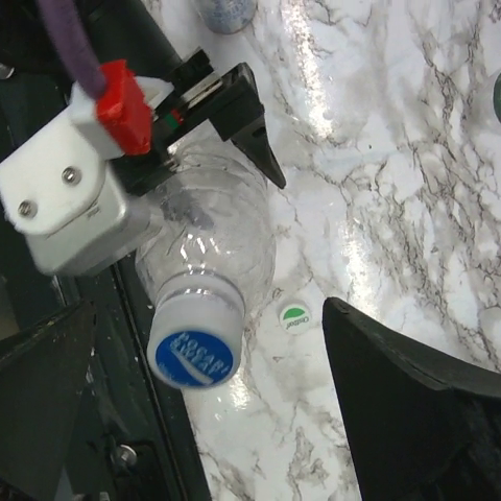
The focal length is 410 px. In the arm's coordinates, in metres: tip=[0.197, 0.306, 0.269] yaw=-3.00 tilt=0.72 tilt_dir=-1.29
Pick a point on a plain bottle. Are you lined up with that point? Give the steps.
Plain bottle: at (206, 270)
Spot straight below the gripper: (207, 306)
Error right in the image ≈ 0.000 m
Error up in the image ≈ 0.013 m
Image right, in the arm's axes = (cos(yaw), sin(yaw)) = (cos(-3.00), sin(-3.00)) = (-0.990, -0.141)
Image up, in the arm's axes = (-sin(yaw), cos(yaw)) = (0.141, -0.990)
Move = error right × image right + error up × image up = 0.000 × (-0.990, -0.141) + 0.013 × (0.141, -0.990) = (0.002, -0.013) m
Target = tip + move = (0.197, 0.306) + (0.002, -0.013) = (0.199, 0.293) m
Length of the move = √(0.002² + (-0.013)²) = 0.013 m
Lined up (within 0.02 m)? 0.013 < 0.02, so yes
